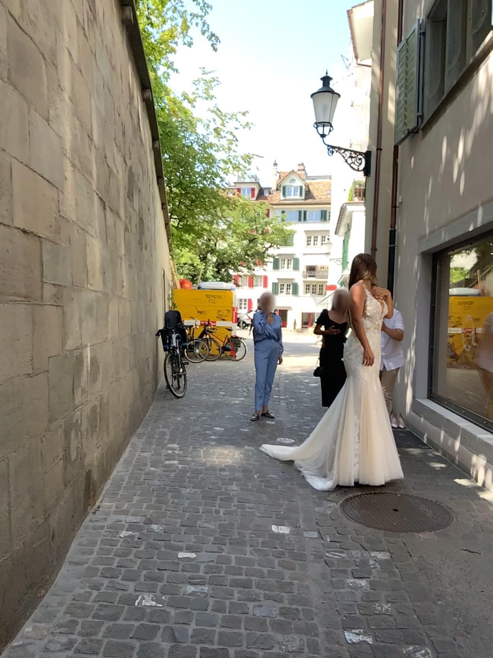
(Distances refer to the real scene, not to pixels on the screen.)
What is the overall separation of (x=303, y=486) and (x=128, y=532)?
5.03ft

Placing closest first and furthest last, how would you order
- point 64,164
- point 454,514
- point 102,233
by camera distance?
point 64,164 < point 454,514 < point 102,233

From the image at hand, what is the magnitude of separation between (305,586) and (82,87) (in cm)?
308

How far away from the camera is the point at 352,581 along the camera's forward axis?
2.70 m

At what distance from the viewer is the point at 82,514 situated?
3221 millimetres

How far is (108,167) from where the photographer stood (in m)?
4.27

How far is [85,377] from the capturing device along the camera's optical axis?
132 inches

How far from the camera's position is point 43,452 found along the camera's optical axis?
8.21ft

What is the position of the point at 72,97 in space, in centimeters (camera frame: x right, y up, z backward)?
(-99, 129, -310)

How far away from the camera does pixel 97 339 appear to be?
3744mm

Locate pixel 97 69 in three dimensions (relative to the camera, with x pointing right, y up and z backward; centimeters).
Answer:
(-107, 184, -394)

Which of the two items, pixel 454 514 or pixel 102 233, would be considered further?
pixel 102 233

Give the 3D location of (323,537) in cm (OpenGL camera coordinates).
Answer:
(44, -122, -322)

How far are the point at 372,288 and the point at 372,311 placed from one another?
18 cm

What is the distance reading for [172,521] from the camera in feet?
10.8

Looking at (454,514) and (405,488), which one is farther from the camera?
(405,488)

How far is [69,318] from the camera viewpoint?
297cm

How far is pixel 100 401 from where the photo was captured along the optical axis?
150 inches

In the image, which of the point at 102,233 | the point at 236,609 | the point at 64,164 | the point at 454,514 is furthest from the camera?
the point at 102,233

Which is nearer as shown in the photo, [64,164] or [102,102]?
[64,164]

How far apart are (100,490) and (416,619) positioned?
214 centimetres

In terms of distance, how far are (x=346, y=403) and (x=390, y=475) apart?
0.63 meters

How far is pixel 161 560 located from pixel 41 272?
1540 mm
